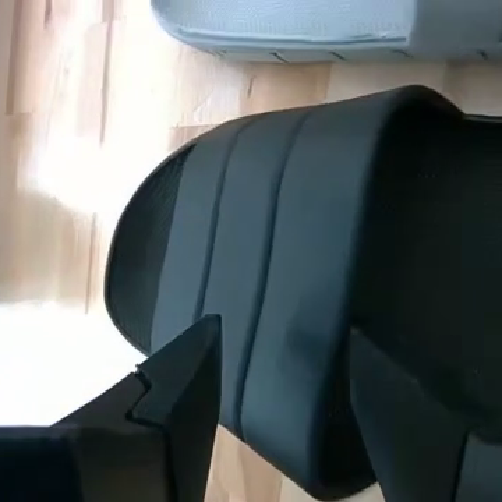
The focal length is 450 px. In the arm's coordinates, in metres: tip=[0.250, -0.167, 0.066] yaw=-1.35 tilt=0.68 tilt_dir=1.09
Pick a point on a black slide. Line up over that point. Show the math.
Black slide: at (469, 236)
Going straight down, the gripper lands at: (291, 332)
Gap right in the picture ≈ 0.037 m
Gap up in the picture ≈ 0.025 m
Picture right, in the arm's axes = (cos(yaw), sin(yaw)) = (cos(-1.35), sin(-1.35)) = (0.219, -0.976)
Picture up, in the arm's axes = (-sin(yaw), cos(yaw)) = (0.976, 0.219)
Move = gap right × picture right + gap up × picture up = 0.037 × (0.219, -0.976) + 0.025 × (0.976, 0.219) = (0.033, -0.031) m
Goal = tip + move = (0.250, -0.167) + (0.033, -0.031) = (0.283, -0.198) m
Length of the move = √(0.033² + (-0.031)²) = 0.045 m
Lined up before the move (within 0.02 m)? 0.045 ≥ 0.02, so no
